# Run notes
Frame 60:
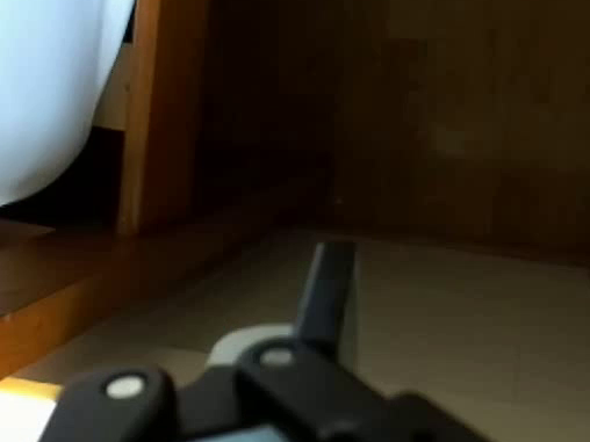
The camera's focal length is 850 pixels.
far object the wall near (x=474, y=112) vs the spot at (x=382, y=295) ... The wall near (x=474, y=112).
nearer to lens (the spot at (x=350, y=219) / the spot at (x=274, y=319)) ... The spot at (x=274, y=319).
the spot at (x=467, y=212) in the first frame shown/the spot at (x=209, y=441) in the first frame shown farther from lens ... The spot at (x=467, y=212) in the first frame shown.
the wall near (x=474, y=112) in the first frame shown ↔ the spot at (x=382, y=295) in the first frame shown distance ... 1.3 ft.
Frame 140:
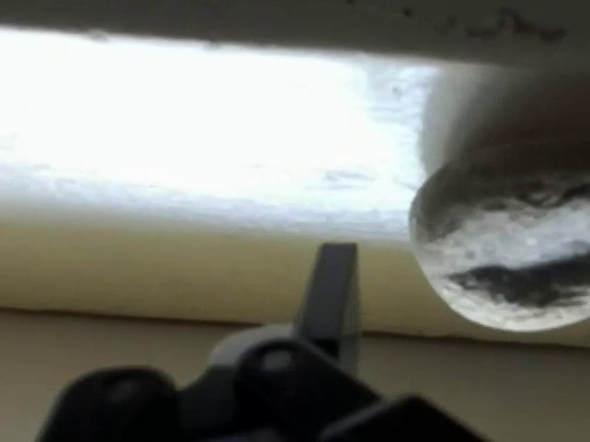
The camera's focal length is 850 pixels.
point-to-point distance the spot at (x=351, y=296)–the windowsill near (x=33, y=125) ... 0.3 ft.
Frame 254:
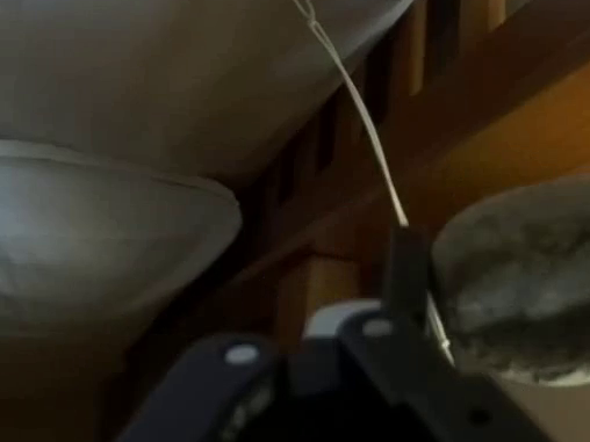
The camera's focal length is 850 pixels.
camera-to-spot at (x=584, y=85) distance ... 1.0 ft.
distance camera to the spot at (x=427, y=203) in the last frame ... 1.4 ft.
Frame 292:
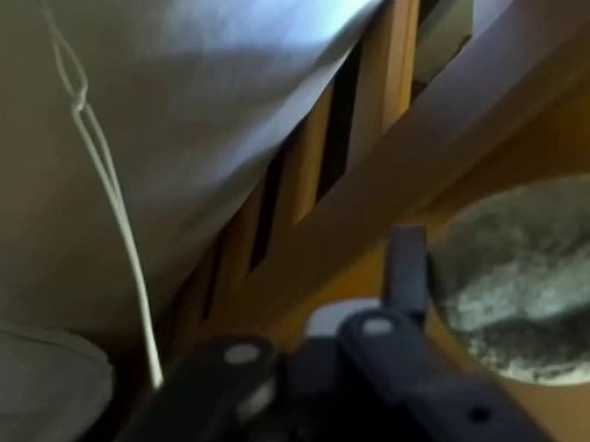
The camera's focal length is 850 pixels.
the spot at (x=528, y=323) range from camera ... 0.4 ft.
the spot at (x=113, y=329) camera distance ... 2.1 ft.
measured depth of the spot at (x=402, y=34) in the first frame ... 4.0 ft.
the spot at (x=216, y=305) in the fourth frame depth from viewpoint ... 1.5 ft.
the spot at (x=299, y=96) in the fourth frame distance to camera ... 1.2 ft.
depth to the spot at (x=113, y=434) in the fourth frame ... 2.0 ft.
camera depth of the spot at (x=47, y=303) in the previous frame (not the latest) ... 2.6 ft.
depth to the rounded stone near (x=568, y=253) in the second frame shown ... 0.5 ft.
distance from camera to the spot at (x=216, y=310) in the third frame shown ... 2.7 ft.
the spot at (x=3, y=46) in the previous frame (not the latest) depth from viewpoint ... 2.0 ft.
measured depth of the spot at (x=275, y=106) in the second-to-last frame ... 2.1 ft.
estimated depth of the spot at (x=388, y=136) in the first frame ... 4.1 ft.
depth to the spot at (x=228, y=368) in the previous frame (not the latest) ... 0.4 ft.
